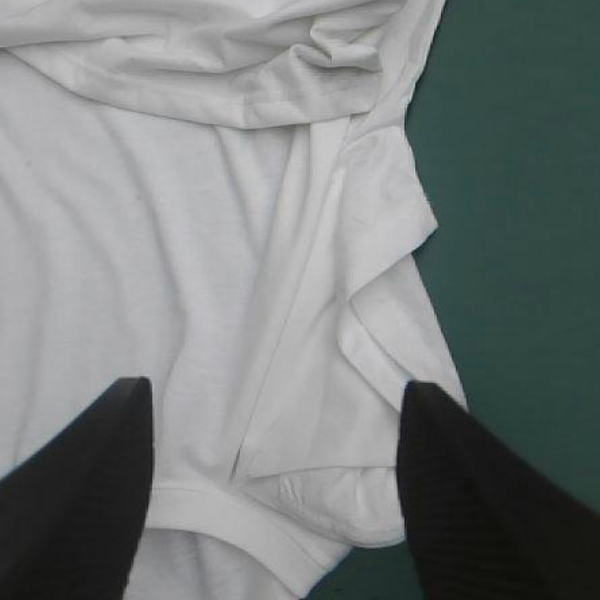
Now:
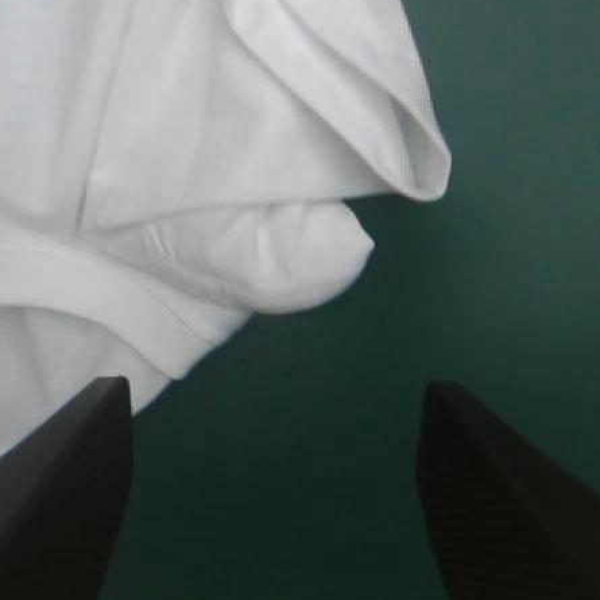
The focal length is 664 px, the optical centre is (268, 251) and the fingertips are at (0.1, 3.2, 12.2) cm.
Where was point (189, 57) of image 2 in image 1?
[314, 366]
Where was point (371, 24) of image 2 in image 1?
[426, 353]
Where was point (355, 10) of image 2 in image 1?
[416, 343]
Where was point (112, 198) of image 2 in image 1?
[259, 457]
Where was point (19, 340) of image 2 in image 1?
[192, 559]
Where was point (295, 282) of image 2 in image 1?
[382, 524]
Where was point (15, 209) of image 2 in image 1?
[195, 460]
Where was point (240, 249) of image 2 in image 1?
[346, 498]
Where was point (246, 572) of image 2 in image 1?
out of view
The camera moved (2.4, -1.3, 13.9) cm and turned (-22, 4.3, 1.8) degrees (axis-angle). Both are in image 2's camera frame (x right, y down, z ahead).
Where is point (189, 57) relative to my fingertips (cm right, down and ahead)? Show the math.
Match in image 1: (314, 366)
Lens distortion: small
With the camera's turn undone = (314, 366) rotated by (22, -4.3, -1.8) degrees = (263, 107)
Shift in x = 263 − 189 = 74 px
Pixels from centre = 263 − 268 = -5 px
Depth = (focal length × move right − pixels from centre × move ahead) ÷ shift = (664 × 2.4 − (-5) × 13.9) ÷ 74 = (1593.6 − (-69.5)) ÷ 74 = 1663.1 ÷ 74 = 22.5 cm
Right of the camera = (x − centre x) × depth ÷ focal length = (189 − 268) × 22.5 ÷ 664 = -2.7 cm
Down from the camera = (y − centre y) × depth ÷ focal length = (57 − 251) × 22.5 ÷ 664 = -6.6 cm
From the fingertips = (right, down, depth) − fingertips = (-2.7, -6.6, 22.5) − (0.1, 3.2, 12.2) = (-2.8, -9.8, 10.3) cm
Would closing now pinch that exact spot? no
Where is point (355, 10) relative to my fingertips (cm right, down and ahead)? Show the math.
Match in image 1: (416, 343)
Lens distortion: small
With the camera's turn undone = (416, 343) rotated by (22, -4.3, -1.8) degrees = (365, 80)
Shift in y = 80 − 10 = 70 px
Pixels from centre = 80 − 251 = -171 px
Depth = (focal length × move down − pixels from centre × move ahead) ÷ shift = (664 × (-1.3) − (-171) × 13.9) ÷ 70 = (-863.2 − (-2376.9)) ÷ 70 = 1513.7 ÷ 70 = 21.6 cm
Right of the camera = (x − centre x) × depth ÷ focal length = (355 − 268) × 21.6 ÷ 664 = 2.8 cm
Down from the camera = (y − centre y) × depth ÷ focal length = (10 − 251) × 21.6 ÷ 664 = -7.8 cm
From the fingertips = (right, down, depth) − fingertips = (2.8, -7.8, 21.6) − (0.1, 3.2, 12.2) = (2.7, -11.0, 9.4) cm
Would closing now pinch that exact spot? no
